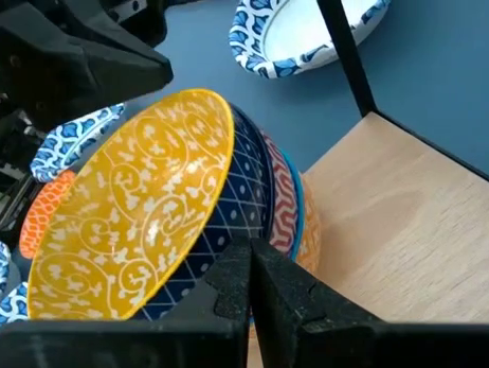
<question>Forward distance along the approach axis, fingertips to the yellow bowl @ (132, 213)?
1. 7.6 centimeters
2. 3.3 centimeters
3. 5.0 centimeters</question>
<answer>1. 7.6 centimeters</answer>
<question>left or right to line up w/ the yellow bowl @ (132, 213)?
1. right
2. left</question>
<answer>2. left</answer>
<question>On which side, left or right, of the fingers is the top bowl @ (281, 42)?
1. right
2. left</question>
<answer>1. right</answer>
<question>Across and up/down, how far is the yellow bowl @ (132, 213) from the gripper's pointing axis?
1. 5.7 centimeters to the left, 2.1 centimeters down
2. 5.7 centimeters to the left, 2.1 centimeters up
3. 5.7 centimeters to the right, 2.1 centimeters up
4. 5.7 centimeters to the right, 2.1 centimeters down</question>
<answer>1. 5.7 centimeters to the left, 2.1 centimeters down</answer>
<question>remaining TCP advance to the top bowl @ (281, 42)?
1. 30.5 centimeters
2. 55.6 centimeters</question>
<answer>1. 30.5 centimeters</answer>
